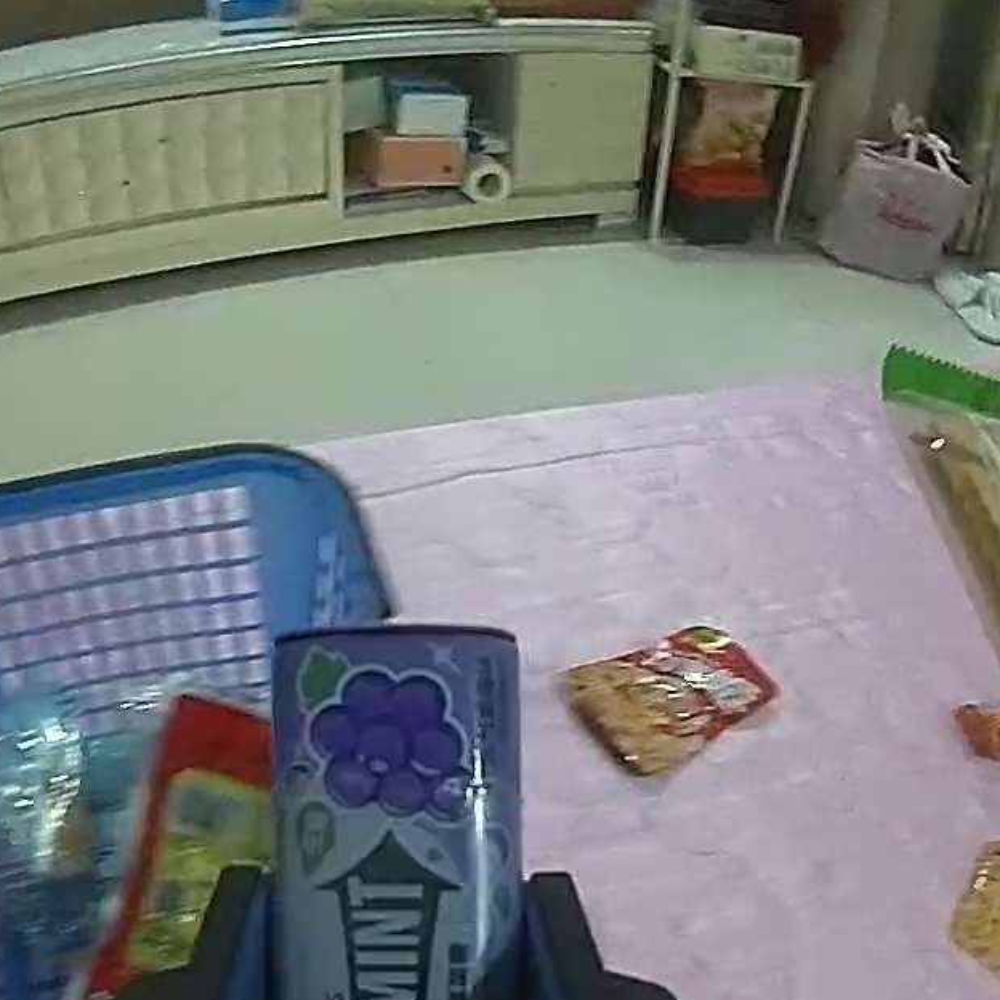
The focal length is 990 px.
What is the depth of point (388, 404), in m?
1.32
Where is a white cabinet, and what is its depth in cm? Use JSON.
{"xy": [133, 172], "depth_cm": 139.2}
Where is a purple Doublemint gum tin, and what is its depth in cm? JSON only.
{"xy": [398, 957], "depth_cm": 10.0}
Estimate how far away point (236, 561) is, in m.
0.36
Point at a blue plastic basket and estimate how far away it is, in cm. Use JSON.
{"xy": [117, 540], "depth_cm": 34.1}
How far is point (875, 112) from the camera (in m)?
1.55
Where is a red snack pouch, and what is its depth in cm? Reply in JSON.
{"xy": [670, 693], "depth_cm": 41.4}
